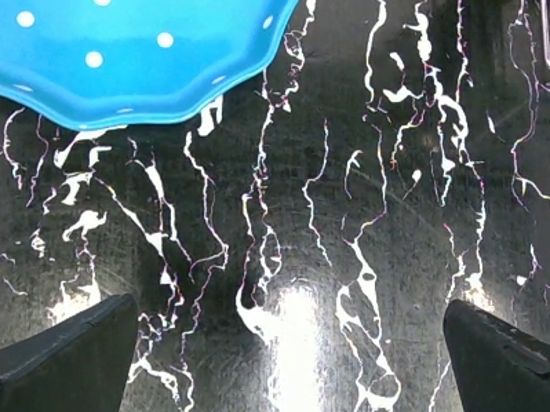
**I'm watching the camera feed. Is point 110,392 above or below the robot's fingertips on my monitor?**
Below.

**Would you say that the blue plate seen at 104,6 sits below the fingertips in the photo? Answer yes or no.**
No.

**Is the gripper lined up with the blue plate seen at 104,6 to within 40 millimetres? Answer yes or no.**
No.

